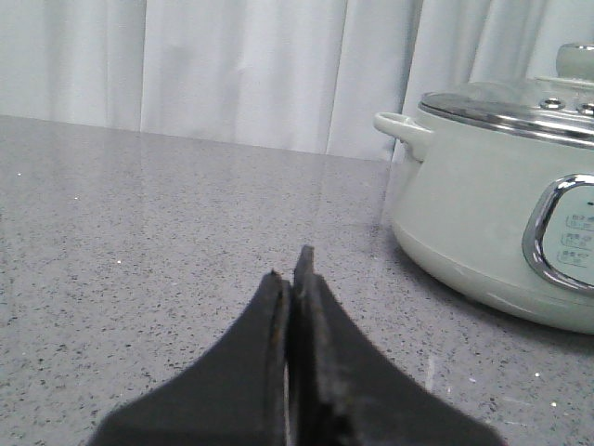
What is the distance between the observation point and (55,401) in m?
0.212

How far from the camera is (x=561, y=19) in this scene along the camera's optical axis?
2.349 feet

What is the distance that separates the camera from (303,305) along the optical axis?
0.336ft

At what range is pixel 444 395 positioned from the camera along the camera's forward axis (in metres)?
0.244

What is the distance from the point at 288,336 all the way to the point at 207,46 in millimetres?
703

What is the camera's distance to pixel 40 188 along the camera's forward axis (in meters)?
0.477

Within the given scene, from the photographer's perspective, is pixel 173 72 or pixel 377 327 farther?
pixel 173 72

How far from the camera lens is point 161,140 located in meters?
0.742

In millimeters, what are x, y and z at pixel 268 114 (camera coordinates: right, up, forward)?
(-50, 149, 776)

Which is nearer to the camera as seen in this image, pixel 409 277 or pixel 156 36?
pixel 409 277

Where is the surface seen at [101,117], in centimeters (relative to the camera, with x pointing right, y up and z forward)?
(-32.8, 14.2, 76.7)

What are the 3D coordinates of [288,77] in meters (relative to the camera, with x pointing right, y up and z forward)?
(-0.016, 0.206, 0.751)

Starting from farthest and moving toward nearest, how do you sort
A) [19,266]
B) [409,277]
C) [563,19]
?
[563,19] > [409,277] > [19,266]

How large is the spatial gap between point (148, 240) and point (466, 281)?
0.835ft

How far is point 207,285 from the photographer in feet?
1.067

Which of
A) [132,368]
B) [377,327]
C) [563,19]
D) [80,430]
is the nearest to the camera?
[80,430]

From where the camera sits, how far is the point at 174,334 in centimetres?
26.8

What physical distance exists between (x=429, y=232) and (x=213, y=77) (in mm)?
521

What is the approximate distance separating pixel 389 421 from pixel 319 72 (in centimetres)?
73.0

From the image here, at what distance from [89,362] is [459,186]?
0.832ft

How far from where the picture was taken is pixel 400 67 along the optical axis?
742mm

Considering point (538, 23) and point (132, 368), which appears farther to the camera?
point (538, 23)

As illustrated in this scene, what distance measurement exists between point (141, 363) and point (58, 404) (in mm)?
43
